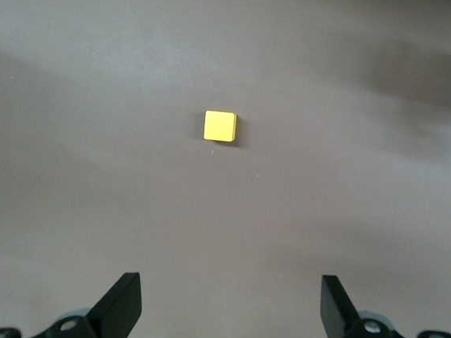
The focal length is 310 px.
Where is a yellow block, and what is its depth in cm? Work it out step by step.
Position in the image: (219, 122)
Edges: (204, 124), (234, 127)
Size in pixels = √((234 − 204)² + (127 − 124)²) = 30 px
Physical size ≈ 5.2 cm
Distance = focal length × physical size / size in pixels = 310 × 5.2 / 30 = 53.7 cm
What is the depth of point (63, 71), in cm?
57.7
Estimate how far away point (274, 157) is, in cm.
58.8
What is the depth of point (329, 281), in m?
0.15
